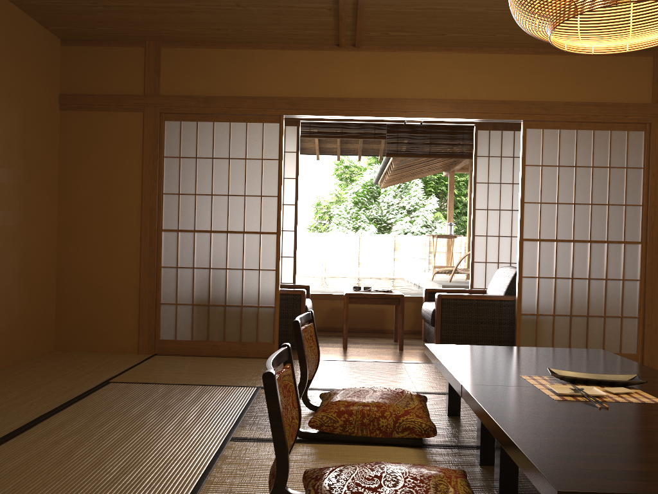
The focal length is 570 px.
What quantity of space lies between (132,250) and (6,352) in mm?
1153

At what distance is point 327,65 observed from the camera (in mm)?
4518

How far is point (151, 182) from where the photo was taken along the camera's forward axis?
14.9 feet

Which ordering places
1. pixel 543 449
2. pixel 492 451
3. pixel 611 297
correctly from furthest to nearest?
pixel 611 297
pixel 492 451
pixel 543 449

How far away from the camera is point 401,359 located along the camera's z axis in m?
4.66

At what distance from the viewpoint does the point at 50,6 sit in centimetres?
393

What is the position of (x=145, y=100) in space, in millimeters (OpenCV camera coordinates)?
(-1461, -1255, 4538)

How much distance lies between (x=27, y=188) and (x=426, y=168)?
6951 millimetres

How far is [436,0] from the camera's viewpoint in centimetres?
368

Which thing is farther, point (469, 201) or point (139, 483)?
point (469, 201)

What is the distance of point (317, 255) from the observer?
12317mm

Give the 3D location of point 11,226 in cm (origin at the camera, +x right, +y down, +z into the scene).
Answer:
(-220, -22, 396)

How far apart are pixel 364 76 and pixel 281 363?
3.25m

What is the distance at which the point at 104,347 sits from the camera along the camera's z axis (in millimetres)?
4585

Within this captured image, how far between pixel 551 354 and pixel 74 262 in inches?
142

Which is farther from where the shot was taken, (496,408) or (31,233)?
(31,233)

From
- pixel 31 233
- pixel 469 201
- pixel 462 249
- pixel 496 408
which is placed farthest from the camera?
pixel 462 249

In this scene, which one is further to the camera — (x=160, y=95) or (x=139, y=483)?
(x=160, y=95)

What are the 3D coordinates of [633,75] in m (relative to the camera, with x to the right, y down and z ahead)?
(2.38, -1.43, 4.46)

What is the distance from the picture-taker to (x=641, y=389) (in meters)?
2.23

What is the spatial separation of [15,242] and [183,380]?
1.58 m

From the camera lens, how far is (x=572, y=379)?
2.29 metres

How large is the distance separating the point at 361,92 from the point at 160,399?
9.05 feet
